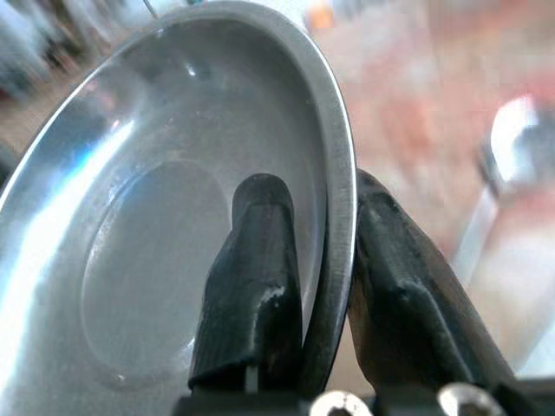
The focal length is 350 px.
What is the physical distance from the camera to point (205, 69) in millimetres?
149

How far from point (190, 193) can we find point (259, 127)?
0.136 feet

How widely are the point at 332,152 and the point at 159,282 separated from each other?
94 mm

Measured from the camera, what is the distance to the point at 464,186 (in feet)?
0.723

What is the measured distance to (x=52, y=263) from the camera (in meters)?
0.173

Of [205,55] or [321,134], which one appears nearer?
[321,134]

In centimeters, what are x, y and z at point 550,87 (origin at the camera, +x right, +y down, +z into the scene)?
(20.8, -9.0, 26.5)

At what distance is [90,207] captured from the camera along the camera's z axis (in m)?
0.181

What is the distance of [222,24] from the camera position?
0.128 meters

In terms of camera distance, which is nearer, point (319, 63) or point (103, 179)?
point (319, 63)

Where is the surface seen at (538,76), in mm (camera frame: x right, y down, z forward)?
(216, -107, 287)

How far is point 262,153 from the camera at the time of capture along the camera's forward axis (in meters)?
0.126

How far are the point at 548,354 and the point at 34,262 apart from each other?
22.6 cm

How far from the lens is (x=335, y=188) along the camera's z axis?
0.070 m

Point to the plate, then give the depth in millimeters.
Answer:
(148, 217), 156 millimeters

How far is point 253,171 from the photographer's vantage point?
0.419ft

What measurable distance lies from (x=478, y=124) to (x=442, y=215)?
0.108m

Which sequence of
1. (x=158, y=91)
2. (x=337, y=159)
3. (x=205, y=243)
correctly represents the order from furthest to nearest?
(x=158, y=91) > (x=205, y=243) > (x=337, y=159)
